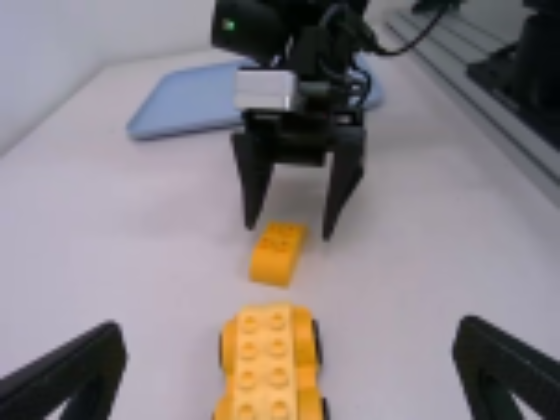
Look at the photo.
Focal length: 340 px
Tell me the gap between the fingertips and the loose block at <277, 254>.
168 millimetres, roughly.
